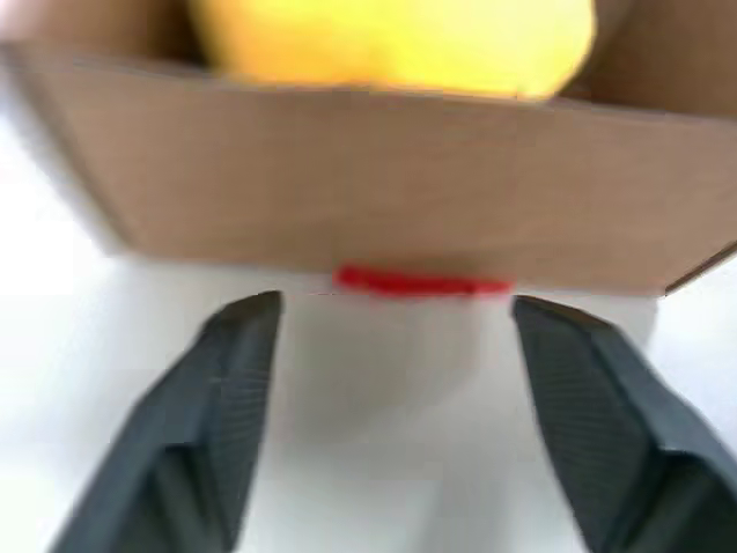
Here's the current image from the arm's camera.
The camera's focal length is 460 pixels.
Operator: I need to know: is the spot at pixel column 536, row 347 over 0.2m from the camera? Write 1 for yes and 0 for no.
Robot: 0
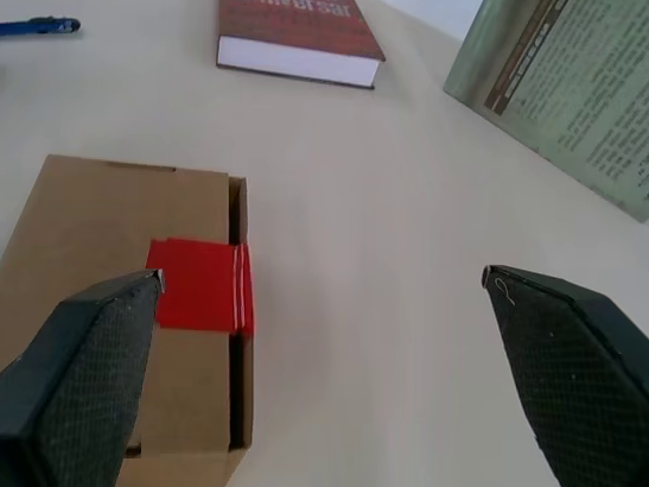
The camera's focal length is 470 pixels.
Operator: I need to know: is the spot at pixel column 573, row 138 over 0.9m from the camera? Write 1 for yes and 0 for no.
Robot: 0
